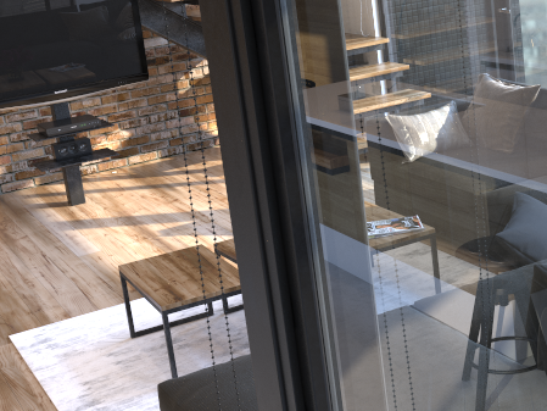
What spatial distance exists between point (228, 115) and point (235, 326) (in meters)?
3.62

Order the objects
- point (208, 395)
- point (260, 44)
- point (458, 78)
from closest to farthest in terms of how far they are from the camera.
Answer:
point (458, 78)
point (260, 44)
point (208, 395)

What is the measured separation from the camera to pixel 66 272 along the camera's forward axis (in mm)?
6114

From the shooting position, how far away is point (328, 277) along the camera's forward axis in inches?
53.4

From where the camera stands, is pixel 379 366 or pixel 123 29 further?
pixel 123 29

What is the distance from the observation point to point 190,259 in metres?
4.89

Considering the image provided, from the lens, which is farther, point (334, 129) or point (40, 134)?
point (40, 134)

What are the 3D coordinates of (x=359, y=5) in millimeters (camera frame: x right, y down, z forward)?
(90, -209, 1118)

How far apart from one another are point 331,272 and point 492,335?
343 mm

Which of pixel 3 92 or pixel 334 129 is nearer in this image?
pixel 334 129

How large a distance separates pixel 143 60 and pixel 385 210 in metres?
6.34

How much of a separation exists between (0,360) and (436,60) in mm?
4322

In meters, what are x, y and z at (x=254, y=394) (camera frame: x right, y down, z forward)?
(-0.06, 0.59, 3.42)

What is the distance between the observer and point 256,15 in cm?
132

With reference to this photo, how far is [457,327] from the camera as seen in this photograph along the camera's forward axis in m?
1.09

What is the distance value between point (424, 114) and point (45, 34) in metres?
6.30

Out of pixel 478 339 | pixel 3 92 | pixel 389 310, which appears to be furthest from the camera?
pixel 3 92

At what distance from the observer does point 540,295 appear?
94cm

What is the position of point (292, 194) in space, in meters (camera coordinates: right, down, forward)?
(0.03, -0.01, 1.37)

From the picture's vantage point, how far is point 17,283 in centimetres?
605

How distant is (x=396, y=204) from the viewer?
3.76 ft

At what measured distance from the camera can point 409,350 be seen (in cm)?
120

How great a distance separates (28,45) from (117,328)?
2.59 metres
